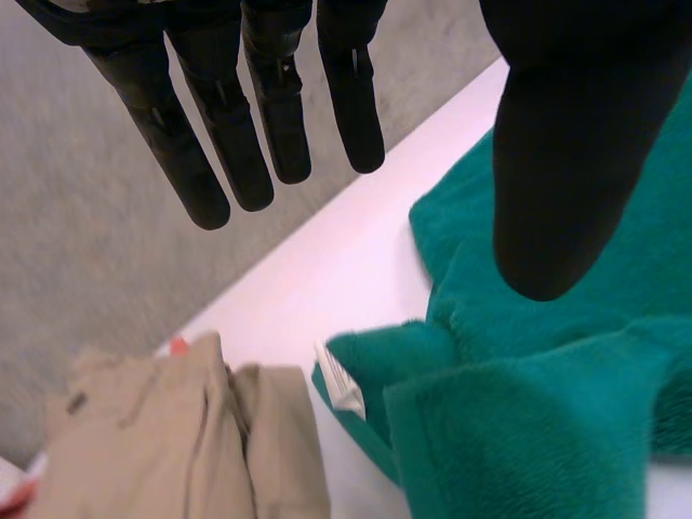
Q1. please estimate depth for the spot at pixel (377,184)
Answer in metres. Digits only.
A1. 0.664

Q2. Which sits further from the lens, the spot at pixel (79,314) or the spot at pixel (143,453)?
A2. spot at pixel (79,314)

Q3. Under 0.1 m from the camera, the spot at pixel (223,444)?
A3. No

